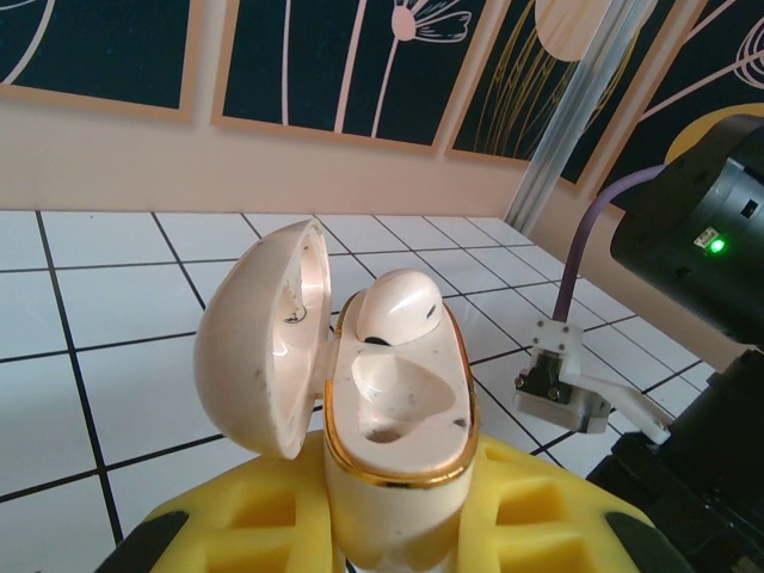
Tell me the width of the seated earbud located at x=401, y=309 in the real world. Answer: 1.5 cm
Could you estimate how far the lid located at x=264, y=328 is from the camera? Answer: 5.8 cm
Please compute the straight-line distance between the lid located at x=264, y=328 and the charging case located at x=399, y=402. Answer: 2.6 cm
